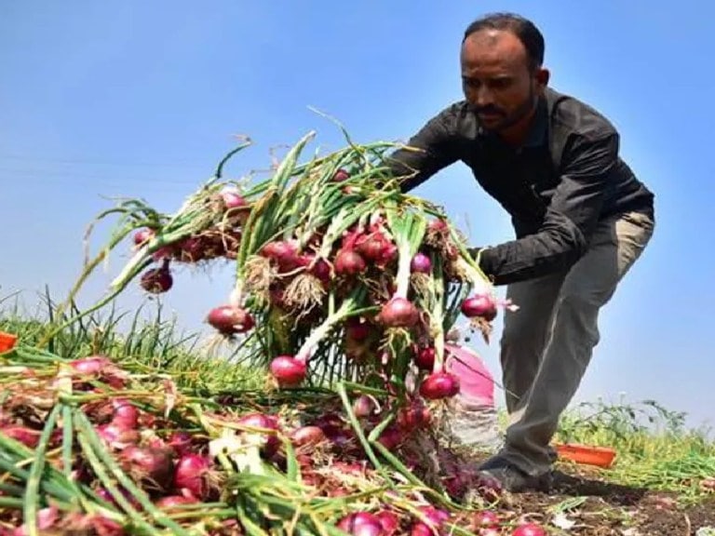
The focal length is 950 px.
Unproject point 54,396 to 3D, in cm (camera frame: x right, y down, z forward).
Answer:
(-52, 22, 166)

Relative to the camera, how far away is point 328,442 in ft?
7.16

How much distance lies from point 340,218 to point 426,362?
16.6 inches

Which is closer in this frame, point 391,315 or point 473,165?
point 391,315

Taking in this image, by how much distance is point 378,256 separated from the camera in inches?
91.6

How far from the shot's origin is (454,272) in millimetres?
2498

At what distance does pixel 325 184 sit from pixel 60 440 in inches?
44.2

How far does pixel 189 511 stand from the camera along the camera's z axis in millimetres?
1581

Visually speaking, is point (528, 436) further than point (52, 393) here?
Yes

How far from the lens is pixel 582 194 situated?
303cm

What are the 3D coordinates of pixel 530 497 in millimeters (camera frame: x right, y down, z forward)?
(567, 754, 3098)

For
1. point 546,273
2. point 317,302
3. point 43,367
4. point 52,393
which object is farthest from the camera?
point 546,273

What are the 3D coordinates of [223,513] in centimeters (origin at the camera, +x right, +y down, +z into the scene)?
(-22, 41, 160)

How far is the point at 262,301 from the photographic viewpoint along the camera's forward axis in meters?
2.32

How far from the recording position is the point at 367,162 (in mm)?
2738

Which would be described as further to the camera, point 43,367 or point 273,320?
point 273,320

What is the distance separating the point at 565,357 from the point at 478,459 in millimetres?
1586

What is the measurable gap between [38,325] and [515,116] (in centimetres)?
294

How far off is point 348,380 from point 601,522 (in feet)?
3.08

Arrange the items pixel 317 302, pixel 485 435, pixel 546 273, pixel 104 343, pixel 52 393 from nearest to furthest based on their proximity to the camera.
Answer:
pixel 52 393, pixel 317 302, pixel 546 273, pixel 104 343, pixel 485 435

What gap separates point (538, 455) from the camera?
11.9 feet

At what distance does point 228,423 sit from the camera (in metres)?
1.85

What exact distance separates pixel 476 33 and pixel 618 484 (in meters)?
2.29
